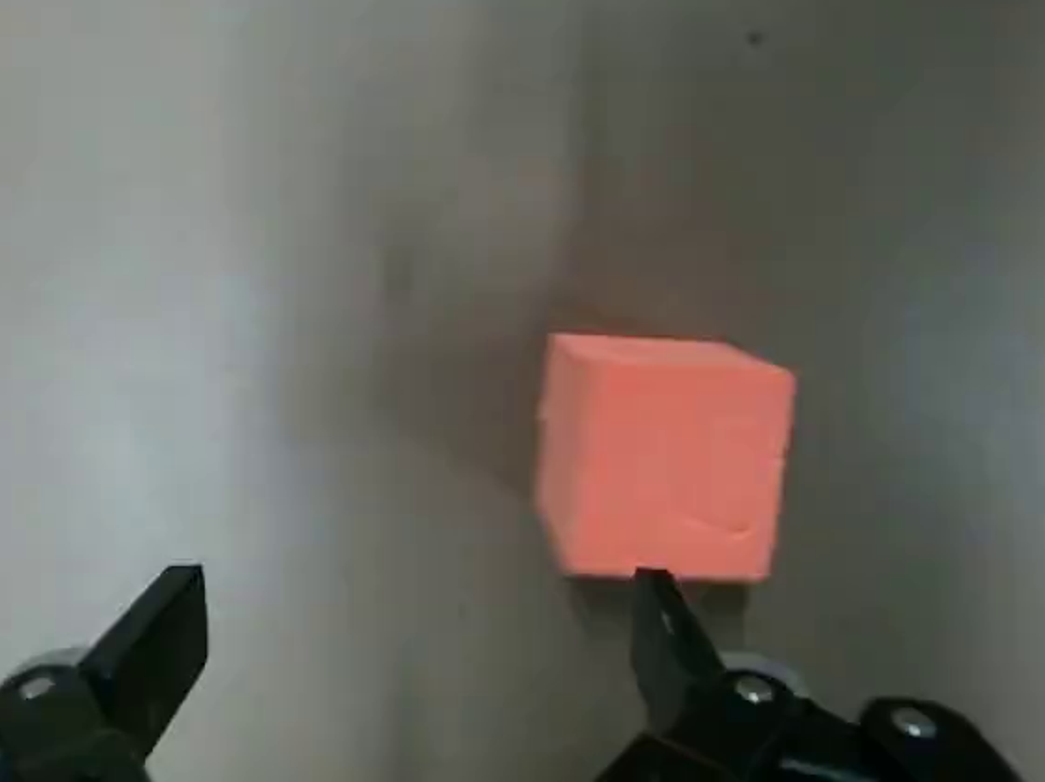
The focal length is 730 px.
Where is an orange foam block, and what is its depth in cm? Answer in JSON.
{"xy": [667, 432], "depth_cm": 19.9}
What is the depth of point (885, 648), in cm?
27.9
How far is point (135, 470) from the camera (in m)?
0.26
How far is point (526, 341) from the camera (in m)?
0.25
